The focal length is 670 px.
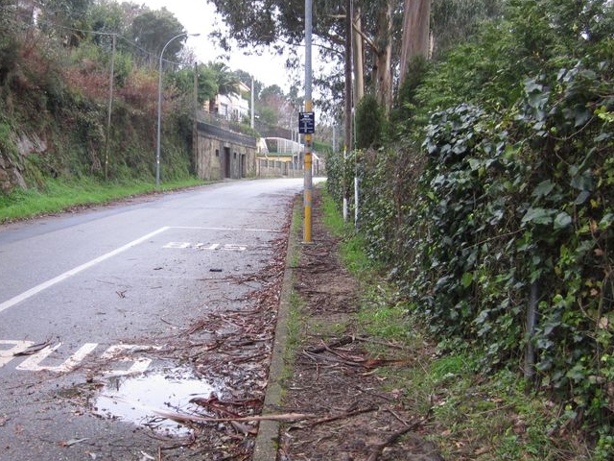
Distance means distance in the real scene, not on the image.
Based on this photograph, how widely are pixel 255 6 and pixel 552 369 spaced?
26032 mm

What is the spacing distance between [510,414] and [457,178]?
6.65 ft

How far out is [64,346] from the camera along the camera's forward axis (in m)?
5.95

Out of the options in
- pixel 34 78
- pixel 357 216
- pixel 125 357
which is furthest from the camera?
pixel 34 78

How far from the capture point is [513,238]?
429 centimetres

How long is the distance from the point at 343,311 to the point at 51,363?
3.19 metres

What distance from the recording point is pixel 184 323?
700 centimetres

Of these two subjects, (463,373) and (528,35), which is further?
(528,35)

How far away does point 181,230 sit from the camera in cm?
1613

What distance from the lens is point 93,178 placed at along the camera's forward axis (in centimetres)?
2992

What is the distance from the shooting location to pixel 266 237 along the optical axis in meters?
15.5

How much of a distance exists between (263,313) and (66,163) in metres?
22.6

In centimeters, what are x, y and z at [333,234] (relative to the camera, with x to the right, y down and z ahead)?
(58, 10, 1515)

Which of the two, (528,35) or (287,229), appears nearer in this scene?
(528,35)

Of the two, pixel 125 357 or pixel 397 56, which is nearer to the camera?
pixel 125 357

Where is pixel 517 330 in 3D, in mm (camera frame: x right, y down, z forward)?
(1345, 646, 4383)

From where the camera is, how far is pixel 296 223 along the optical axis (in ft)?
58.4

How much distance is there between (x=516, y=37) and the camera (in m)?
7.56

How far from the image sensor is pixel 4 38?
894 inches

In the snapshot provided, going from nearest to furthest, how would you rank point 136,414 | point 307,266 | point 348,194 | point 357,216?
point 136,414 < point 307,266 < point 357,216 < point 348,194

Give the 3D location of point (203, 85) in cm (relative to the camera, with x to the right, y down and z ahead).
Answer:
(-966, -1344, 6217)

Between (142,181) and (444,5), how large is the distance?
65.2ft

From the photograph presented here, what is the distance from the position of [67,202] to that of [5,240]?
9.41 m
